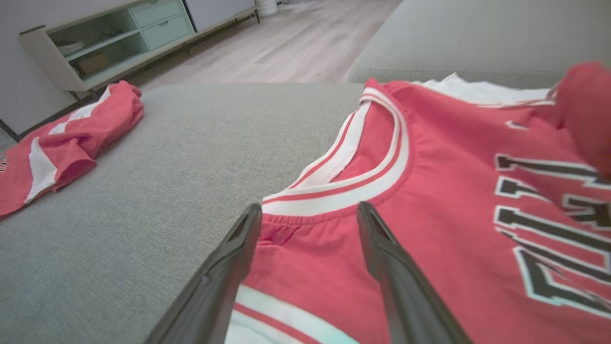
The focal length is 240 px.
Input: What's the distance to the jersey at (x=453, y=190) from the camera position? Use cm. Digits only. If something is missing from the image, reply "unknown".
Output: 14
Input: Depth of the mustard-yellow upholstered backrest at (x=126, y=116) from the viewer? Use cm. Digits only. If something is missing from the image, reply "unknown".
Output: unknown
